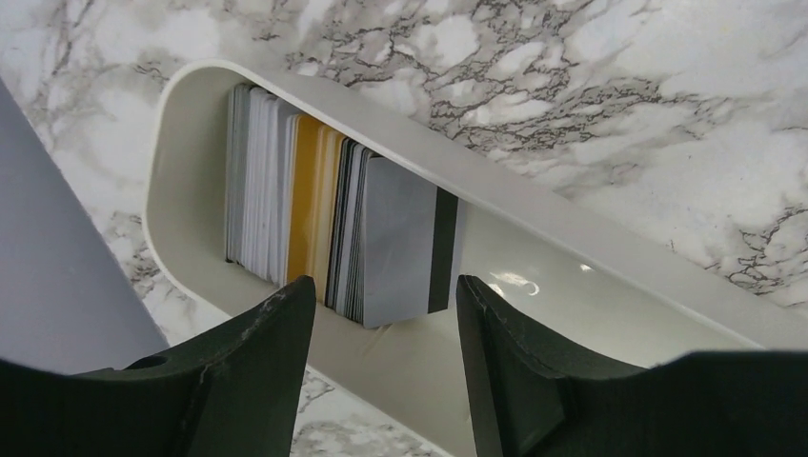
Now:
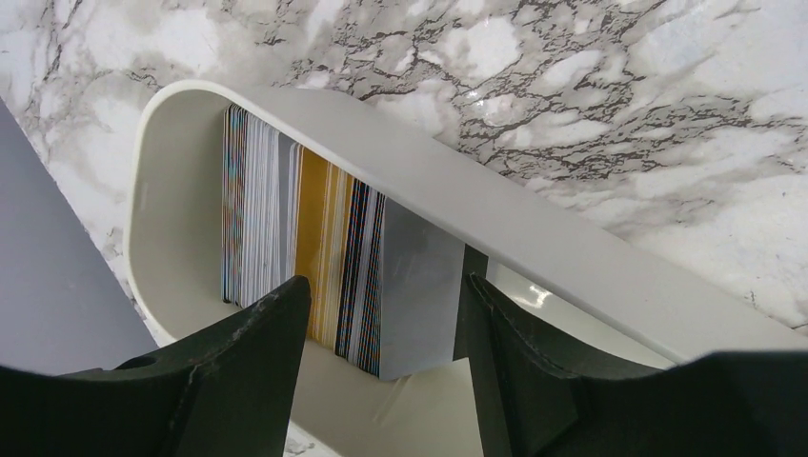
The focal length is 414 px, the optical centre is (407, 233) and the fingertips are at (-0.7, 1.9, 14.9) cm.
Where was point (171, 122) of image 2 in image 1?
[188, 97]
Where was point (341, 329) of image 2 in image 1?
[329, 284]
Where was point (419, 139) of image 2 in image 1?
[398, 118]
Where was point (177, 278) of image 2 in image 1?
[187, 239]
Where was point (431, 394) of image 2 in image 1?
[409, 340]
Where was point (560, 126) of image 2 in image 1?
[513, 105]
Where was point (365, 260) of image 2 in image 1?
[350, 218]
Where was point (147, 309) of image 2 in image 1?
[165, 269]
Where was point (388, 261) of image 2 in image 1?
[370, 218]
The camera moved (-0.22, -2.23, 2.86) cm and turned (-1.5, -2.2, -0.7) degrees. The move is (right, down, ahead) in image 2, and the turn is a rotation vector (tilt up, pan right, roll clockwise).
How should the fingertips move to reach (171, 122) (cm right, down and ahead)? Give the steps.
Same point in image 1: (188, 97)
Lens distortion: small
Corrected for the turn = (188, 97) rotated by (1.5, 2.2, 0.7) degrees = (208, 85)
Shift in x = 208 - 171 = 37 px
Pixels from centre = 208 - 407 = -199 px
Depth = (focal length * move right - pixels from centre * move ahead) / shift = (414 * (-0.22) - (-199) * 2.86) / 37 = (-91.08 - (-569.14)) / 37 = 478.06 / 37 = 12.9 cm
Right of the camera ~ -7.5 cm
Down from the camera ~ -3.5 cm
From the fingertips = (right, down, depth) - fingertips = (-7.5, -3.5, 12.9) - (-0.7, 1.9, 14.9) = (-6.8, -5.4, -2.0) cm
Between the fingers? no
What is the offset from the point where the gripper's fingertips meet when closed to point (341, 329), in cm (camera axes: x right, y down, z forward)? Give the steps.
Same point in image 1: (329, 284)
Lens distortion: small
Corrected for the turn = (329, 284) rotated by (1.5, 2.2, 0.7) degrees = (345, 272)
Shift in y = 272 - 329 = -57 px
Pixels from centre = 272 - 233 = 39 px
Depth = (focal length * move down - pixels from centre * move ahead) / shift = (414 * (-2.23) - 39 * 2.86) / (-57) = (-923.22 - 111.54) / (-57) = -1034.76 / (-57) = 18.2 cm
Right of the camera = (x - centre x) * depth / focal length = (341 - 407) * 18.2 / 414 = -2.9 cm
Down from the camera = (y - centre y) * depth / focal length = (329 - 233) * 18.2 / 414 = 4.2 cm
From the fingertips = (right, down, depth) - fingertips = (-2.9, 4.2, 18.2) - (-0.7, 1.9, 14.9) = (-2.2, 2.3, 3.3) cm
Between the fingers? no
